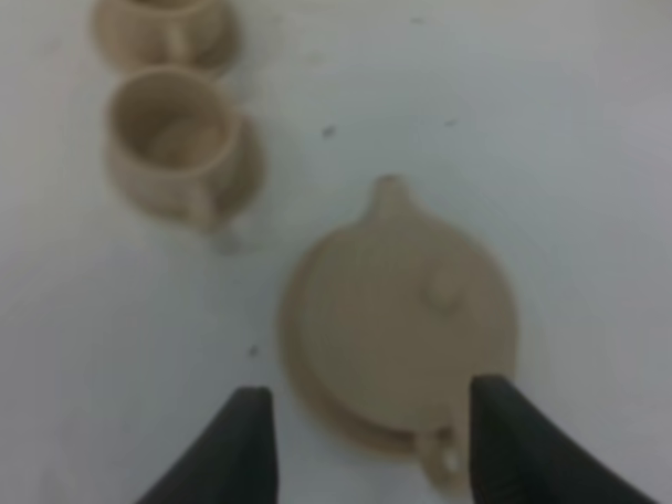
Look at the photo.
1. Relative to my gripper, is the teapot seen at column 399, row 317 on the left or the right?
right
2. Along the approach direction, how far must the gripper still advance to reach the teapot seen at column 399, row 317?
roughly 0.109 m
